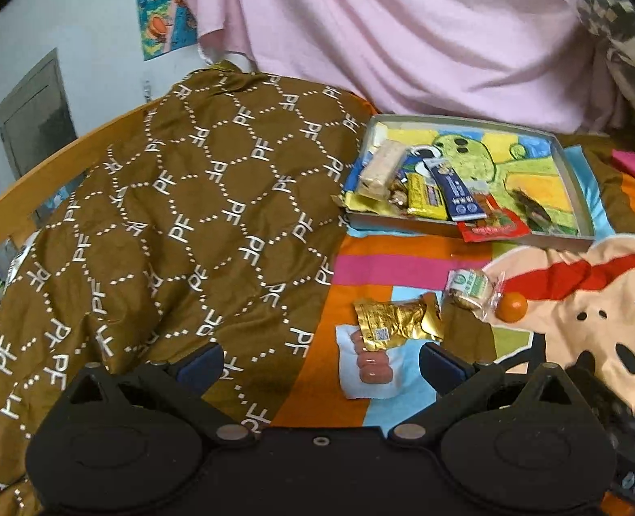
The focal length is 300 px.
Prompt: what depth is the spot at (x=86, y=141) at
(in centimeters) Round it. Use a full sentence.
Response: The z-distance from the camera to the spot at (x=86, y=141) is 36 centimeters.

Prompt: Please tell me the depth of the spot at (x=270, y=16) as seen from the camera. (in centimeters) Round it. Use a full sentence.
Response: The depth of the spot at (x=270, y=16) is 45 centimeters.

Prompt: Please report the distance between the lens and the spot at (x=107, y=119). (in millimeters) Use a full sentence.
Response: The spot at (x=107, y=119) lies at roughly 760 millimeters from the camera.

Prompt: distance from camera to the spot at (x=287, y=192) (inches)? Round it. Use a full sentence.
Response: Relative to the camera, the spot at (x=287, y=192) sits at a depth of 15 inches.

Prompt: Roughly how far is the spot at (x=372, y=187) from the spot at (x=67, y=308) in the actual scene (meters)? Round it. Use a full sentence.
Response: A straight line from the spot at (x=372, y=187) to the spot at (x=67, y=308) would be 0.38 meters long.

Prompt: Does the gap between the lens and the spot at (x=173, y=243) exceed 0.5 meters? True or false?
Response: false

